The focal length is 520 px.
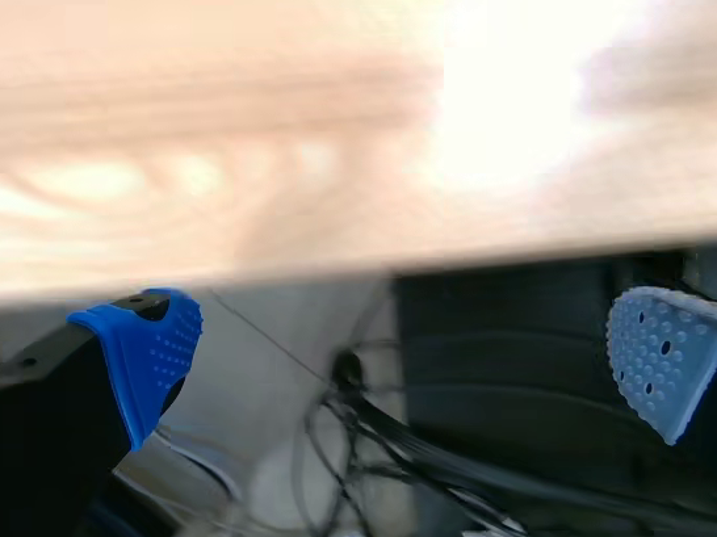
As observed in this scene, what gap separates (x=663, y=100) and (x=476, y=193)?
0.061 meters

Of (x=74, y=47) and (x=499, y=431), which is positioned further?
(x=499, y=431)

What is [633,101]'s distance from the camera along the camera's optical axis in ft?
0.476

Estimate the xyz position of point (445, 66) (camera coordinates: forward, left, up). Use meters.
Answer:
(0.145, -0.024, 0.056)

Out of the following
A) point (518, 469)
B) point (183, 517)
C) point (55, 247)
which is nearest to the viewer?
point (55, 247)

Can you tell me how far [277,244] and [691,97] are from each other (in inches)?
4.85

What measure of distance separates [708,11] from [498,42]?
0.204 ft

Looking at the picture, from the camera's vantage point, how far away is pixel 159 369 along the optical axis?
9.9 centimetres

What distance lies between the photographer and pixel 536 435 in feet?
1.187

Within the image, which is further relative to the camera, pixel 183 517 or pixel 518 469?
pixel 183 517

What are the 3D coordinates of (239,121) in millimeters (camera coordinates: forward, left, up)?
(143, 32, 40)

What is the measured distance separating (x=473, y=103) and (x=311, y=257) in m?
0.062

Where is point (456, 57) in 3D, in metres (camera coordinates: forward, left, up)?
(0.146, -0.027, 0.059)

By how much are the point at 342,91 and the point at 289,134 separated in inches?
0.75

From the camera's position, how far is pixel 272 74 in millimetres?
144

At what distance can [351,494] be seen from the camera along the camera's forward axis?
0.807 metres

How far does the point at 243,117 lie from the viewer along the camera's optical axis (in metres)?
0.143

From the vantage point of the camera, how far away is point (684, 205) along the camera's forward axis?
142 millimetres

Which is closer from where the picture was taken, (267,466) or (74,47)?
(74,47)

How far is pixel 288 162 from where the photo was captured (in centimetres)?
14.1

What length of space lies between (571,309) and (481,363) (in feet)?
0.252

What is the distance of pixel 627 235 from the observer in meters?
0.141

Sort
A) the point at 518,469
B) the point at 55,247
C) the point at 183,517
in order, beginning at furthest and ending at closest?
the point at 183,517
the point at 518,469
the point at 55,247
